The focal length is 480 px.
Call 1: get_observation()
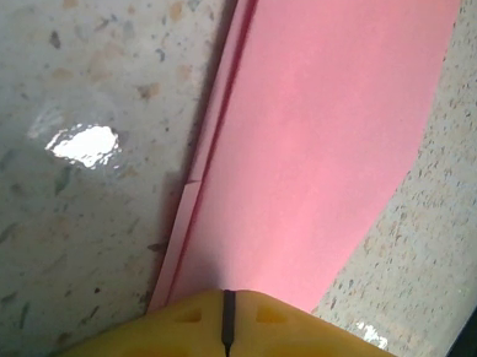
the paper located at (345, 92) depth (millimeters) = 105
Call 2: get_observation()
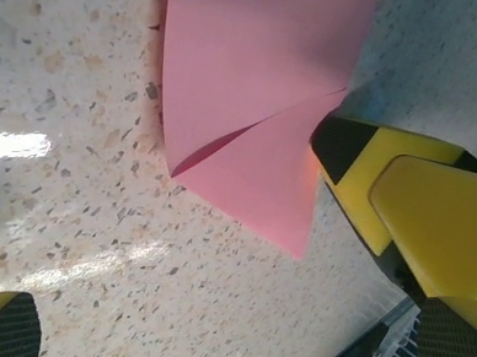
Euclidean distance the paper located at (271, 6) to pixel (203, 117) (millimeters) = 36
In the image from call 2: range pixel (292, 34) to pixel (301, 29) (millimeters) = 4
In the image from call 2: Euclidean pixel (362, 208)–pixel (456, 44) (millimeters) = 128
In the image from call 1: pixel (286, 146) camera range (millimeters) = 95
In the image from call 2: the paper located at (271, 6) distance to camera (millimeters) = 129
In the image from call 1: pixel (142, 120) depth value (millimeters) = 65
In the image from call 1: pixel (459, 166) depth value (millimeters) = 204
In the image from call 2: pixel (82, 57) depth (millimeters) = 95
